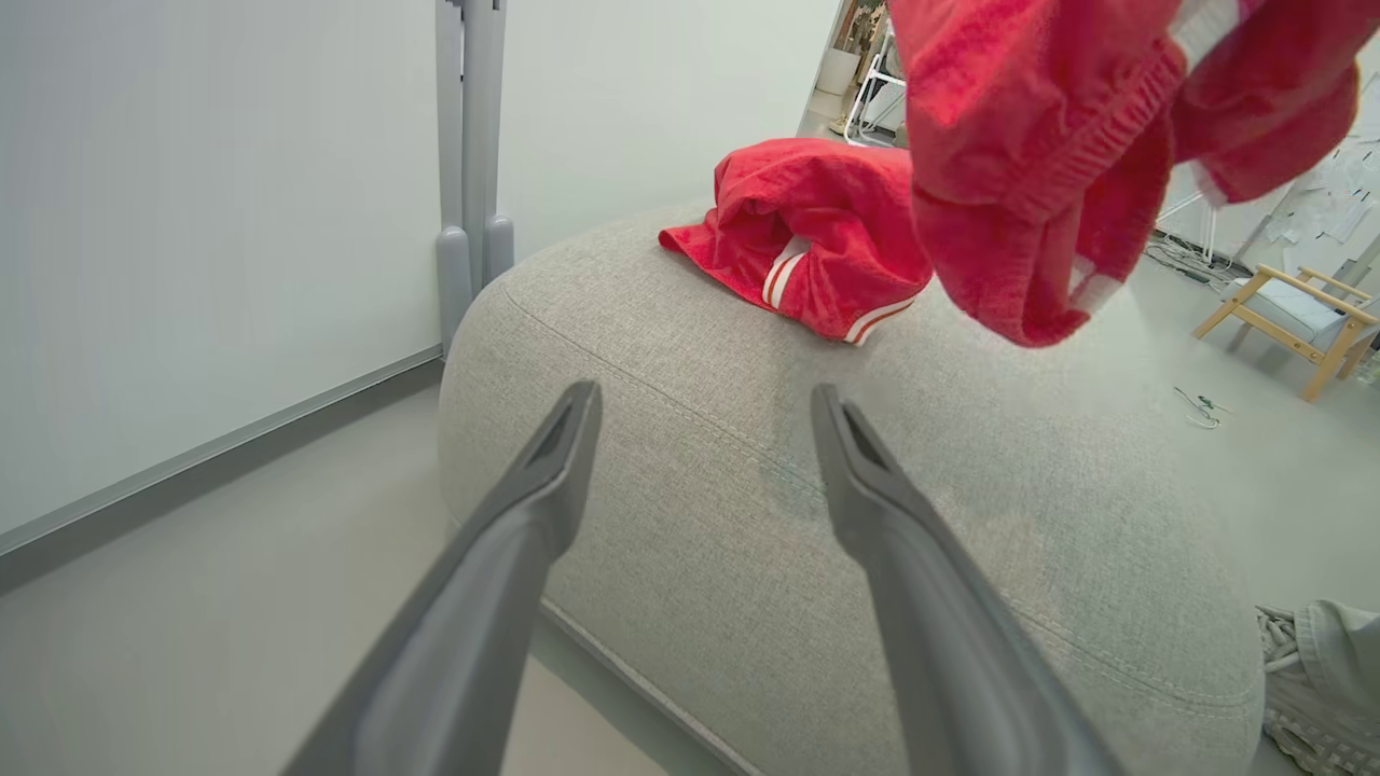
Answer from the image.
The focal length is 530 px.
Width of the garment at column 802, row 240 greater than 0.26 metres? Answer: No.
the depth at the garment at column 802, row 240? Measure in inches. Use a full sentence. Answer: The distance from the camera to the garment at column 802, row 240 is 14.3 inches.
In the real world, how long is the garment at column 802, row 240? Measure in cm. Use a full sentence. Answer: Measured end to end, the garment at column 802, row 240 is approximately 16.2 centimetres.
